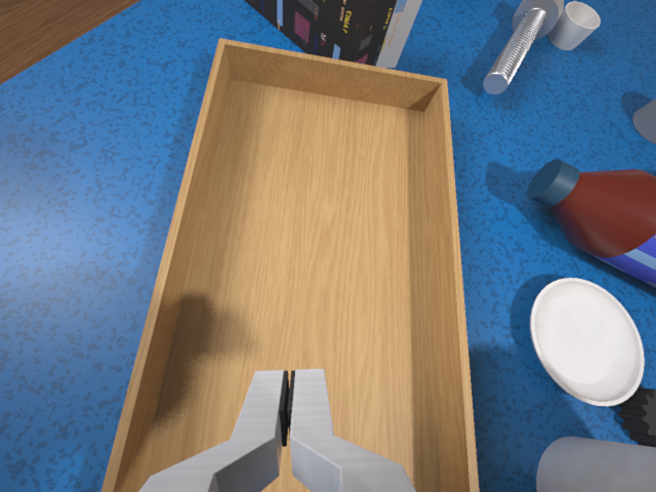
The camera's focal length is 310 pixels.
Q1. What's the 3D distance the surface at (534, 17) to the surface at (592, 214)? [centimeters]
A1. 20.2 centimetres.

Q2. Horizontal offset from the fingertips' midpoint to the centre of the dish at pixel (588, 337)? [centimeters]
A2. 19.5 centimetres.

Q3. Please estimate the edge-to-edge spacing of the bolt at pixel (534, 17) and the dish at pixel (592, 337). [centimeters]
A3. 15.8 centimetres.

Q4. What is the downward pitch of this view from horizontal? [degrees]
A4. 69 deg.

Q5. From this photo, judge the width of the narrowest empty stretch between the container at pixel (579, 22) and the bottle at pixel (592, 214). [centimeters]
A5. 17.3 centimetres.

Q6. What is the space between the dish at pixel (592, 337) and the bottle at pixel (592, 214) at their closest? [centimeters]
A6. 1.8 centimetres.

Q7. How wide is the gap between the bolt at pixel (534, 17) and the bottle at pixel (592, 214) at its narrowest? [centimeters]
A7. 7.9 centimetres.

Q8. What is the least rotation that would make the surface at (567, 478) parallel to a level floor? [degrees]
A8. 83 deg.

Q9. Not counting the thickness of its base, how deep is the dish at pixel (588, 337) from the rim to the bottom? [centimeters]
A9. 0.9 centimetres.

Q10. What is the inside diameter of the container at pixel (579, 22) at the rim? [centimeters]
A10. 3.4 centimetres.

